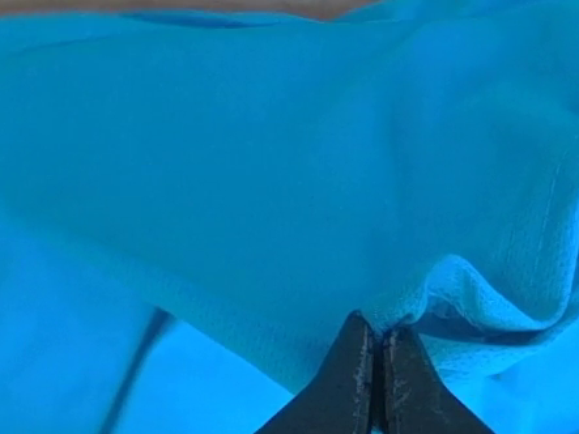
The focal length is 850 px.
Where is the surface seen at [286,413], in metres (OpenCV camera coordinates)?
(0.000, 0.023, 0.099)

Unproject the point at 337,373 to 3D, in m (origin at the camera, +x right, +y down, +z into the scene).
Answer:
(0.007, 0.021, 0.112)

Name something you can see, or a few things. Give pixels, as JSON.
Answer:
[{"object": "teal-blue shirt", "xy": [322, 137]}]

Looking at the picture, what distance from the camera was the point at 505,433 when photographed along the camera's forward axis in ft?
1.04

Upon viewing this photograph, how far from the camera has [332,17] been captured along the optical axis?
250mm

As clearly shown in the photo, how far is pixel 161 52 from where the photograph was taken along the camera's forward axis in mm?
222

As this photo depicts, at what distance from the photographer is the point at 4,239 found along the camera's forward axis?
0.757 feet

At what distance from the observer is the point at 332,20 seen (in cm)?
25.0

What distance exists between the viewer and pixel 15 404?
245 mm

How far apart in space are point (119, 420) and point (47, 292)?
4.6cm

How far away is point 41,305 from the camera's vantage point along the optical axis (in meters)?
0.24

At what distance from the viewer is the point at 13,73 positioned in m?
0.22
